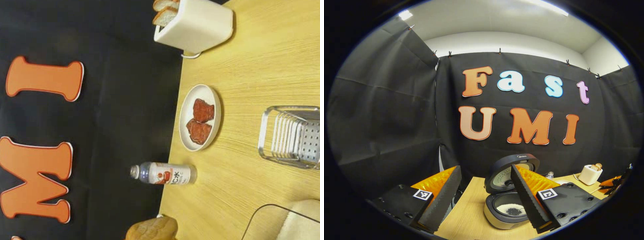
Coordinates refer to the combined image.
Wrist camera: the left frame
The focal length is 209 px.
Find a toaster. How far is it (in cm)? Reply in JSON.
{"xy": [194, 25], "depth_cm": 39.1}
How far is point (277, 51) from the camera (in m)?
0.31
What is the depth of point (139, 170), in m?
0.57
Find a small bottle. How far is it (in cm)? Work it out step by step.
Location: (162, 174)
Endpoints: (130, 171), (194, 176)
Size in pixels = √((194 - 130)² + (176 - 171)²) = 64 px
Real size ≈ 18.6 cm
Distance from the camera = focal length × real size / size in pixels = 209 × 18.6 / 64 = 60.7 cm
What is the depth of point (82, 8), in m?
0.62
